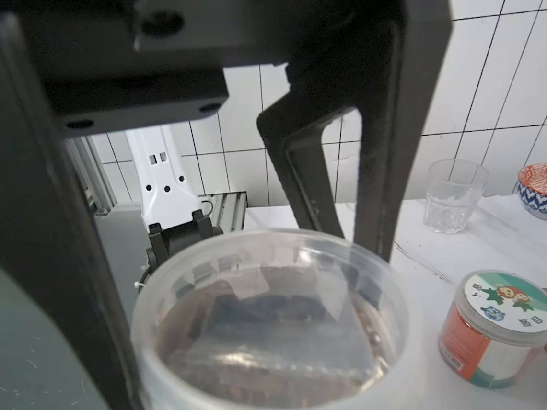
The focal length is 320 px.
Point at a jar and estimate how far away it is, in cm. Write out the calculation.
Location: (503, 315)
Edges: (463, 377), (525, 280)
Size in the image = √((525 - 463)² + (377 - 280)²) = 115 px
Real size ≈ 11.4 cm
Depth = focal length × real size / size in the image = 320 × 11.4 / 115 = 31.7 cm
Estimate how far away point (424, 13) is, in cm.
6.6
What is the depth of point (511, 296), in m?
0.321
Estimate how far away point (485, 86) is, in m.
0.556
